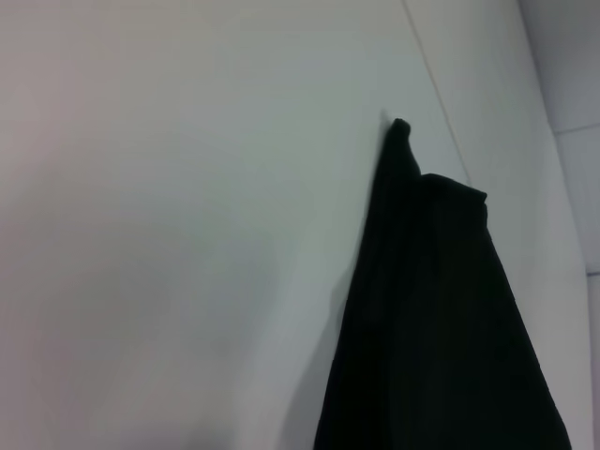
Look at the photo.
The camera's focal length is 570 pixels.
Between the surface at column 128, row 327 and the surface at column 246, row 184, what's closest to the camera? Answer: The surface at column 128, row 327
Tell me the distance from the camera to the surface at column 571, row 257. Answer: About 106.3 cm
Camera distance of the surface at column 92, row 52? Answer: About 15.8 cm
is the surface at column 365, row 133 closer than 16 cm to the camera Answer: Nope
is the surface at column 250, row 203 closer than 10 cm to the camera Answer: Nope
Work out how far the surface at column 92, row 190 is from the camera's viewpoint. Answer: About 15.1 cm
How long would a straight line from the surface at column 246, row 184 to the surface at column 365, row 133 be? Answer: About 12.8 cm
